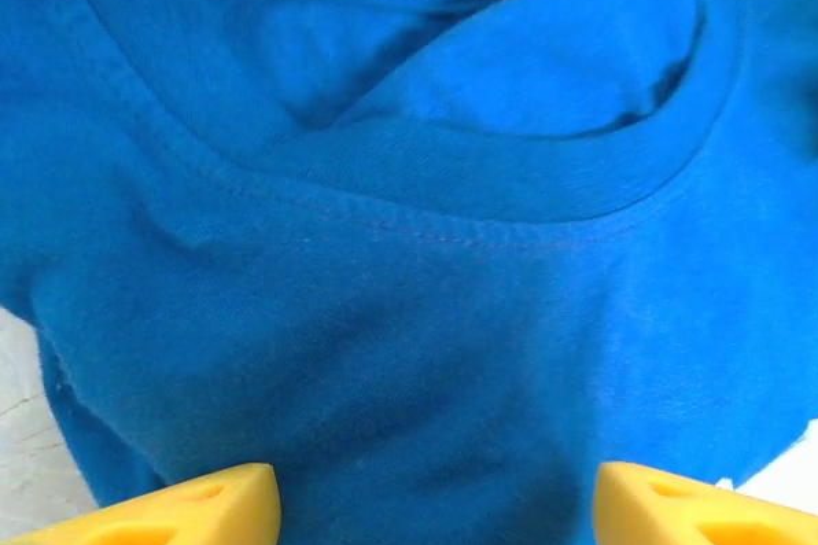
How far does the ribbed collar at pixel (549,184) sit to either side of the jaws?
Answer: Right 1 in
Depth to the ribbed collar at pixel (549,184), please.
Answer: 4 in
